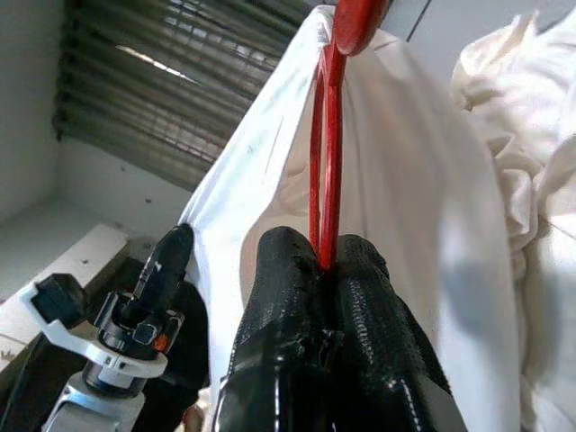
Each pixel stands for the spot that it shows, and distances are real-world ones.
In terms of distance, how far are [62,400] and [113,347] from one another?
0.054 metres

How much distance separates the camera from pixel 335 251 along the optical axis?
0.083 meters

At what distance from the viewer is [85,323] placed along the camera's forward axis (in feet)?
1.007

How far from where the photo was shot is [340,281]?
0.075 m

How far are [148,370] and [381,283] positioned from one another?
0.961 ft

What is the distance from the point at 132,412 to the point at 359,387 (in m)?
0.324

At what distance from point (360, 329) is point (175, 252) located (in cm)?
26.8

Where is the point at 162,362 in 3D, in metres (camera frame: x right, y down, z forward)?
(-0.110, 0.126, 0.315)

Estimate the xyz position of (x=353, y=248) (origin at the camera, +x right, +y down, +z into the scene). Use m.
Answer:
(0.015, 0.008, 0.085)

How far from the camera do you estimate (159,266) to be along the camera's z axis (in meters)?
0.308

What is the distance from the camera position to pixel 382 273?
0.076 meters

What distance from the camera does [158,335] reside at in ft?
1.025

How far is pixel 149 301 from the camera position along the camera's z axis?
1.020 ft

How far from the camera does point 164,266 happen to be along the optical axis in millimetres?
309

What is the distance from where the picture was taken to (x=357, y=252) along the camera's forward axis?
0.082 metres

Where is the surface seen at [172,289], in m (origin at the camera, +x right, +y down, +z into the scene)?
(-0.101, 0.063, 0.316)

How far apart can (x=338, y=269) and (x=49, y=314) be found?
29.8 centimetres
